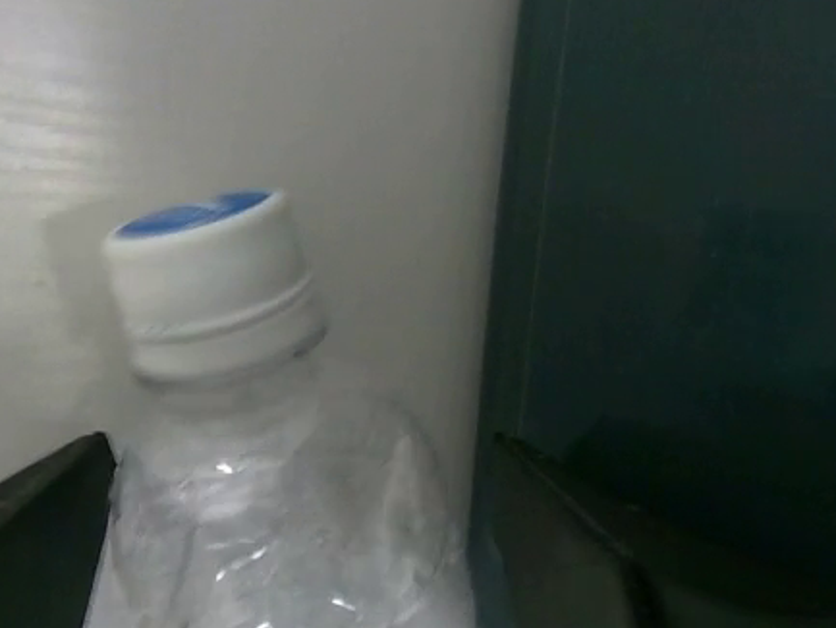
estimated width of the white cap = 3.7 cm
viewer distance to the white cap = 13.7 cm
